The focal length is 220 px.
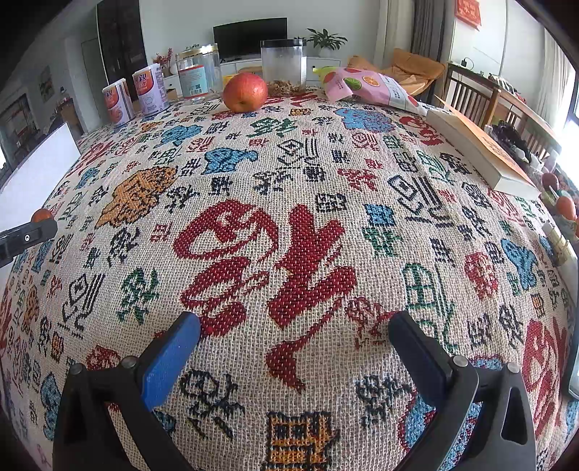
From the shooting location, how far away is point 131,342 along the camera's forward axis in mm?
100

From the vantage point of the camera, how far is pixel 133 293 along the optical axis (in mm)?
119

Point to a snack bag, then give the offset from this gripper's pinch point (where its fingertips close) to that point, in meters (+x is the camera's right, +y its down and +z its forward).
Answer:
(369, 89), offset (0.127, -0.305, 0.158)

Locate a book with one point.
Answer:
(481, 145)

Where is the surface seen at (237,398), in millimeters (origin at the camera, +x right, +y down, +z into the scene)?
(-27, 72, 87)

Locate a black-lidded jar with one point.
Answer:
(284, 67)

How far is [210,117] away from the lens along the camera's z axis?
0.954 ft

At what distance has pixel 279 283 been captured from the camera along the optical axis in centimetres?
12.5

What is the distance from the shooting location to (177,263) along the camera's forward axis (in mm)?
133

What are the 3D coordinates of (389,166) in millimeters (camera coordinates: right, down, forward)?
(97, -83, 198)

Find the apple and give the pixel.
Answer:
(245, 91)

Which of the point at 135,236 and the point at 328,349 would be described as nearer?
the point at 328,349

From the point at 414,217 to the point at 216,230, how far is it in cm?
14.9

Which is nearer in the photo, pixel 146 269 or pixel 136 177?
pixel 146 269

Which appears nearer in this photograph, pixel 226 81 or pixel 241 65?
pixel 226 81

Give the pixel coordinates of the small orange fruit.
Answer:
[42,215]

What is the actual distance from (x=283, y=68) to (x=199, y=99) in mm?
178

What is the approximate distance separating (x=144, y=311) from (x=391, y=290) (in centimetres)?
15.1

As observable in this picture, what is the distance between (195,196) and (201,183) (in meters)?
0.01

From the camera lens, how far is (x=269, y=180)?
6.92 inches

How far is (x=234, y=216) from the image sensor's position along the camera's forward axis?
6.19 inches

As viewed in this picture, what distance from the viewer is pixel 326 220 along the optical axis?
15.2 cm
